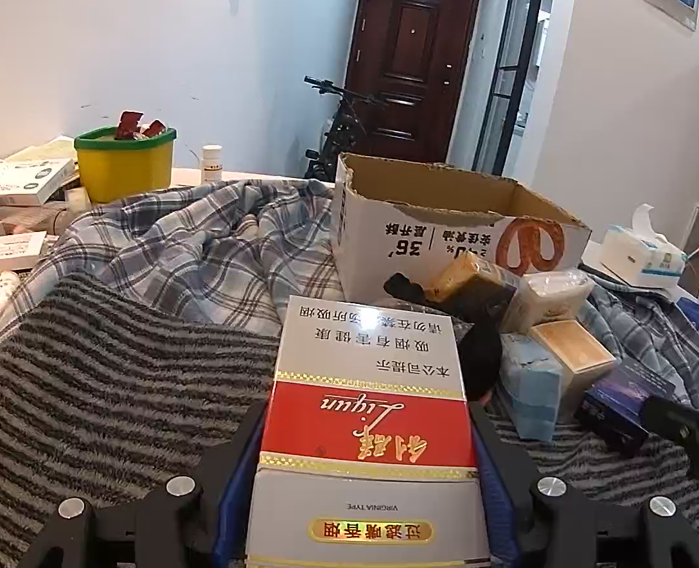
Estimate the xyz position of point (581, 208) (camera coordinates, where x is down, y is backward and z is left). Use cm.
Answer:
(-34.7, -150.6, -101.7)

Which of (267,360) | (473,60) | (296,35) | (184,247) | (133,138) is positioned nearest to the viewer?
(267,360)

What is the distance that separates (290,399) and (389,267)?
207 millimetres

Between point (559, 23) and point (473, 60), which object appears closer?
point (559, 23)

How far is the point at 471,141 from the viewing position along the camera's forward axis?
3.238 metres

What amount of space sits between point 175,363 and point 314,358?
0.357 ft

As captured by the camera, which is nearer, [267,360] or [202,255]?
[267,360]

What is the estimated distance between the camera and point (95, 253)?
0.274 meters

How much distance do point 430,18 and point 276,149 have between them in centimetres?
264.0

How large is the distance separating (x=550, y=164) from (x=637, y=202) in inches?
19.38

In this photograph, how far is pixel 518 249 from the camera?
11.91 inches

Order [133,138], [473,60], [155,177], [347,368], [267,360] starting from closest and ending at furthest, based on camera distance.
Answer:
[347,368] < [267,360] < [133,138] < [155,177] < [473,60]

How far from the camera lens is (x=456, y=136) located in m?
3.782

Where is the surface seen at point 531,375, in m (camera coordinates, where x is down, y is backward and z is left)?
(0.047, -0.187, -0.095)

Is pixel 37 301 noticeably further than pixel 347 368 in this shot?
Yes

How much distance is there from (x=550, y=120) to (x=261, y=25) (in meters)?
1.289

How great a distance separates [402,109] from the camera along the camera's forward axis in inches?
153.06

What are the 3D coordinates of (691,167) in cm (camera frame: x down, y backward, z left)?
(-59.2, -128.9, -161.1)

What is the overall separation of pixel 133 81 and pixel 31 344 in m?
0.927

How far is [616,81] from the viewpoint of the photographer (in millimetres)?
1214

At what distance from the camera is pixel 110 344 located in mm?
178

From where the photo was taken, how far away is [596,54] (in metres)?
1.183

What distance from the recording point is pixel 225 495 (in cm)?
7.1
